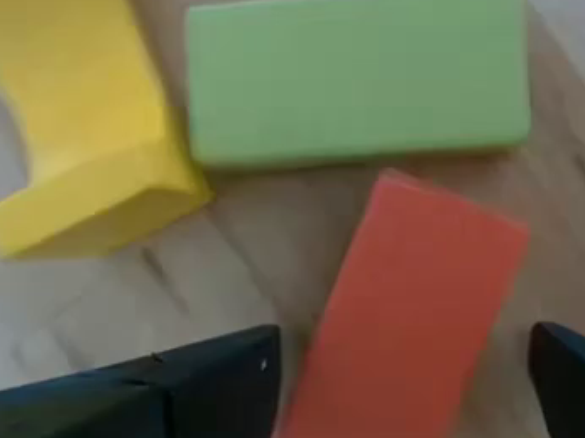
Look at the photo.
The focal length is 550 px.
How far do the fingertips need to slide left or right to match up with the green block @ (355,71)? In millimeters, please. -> That's 10 mm left.
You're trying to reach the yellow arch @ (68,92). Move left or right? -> From what I can see, left.
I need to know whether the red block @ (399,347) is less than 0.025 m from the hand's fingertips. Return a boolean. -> True
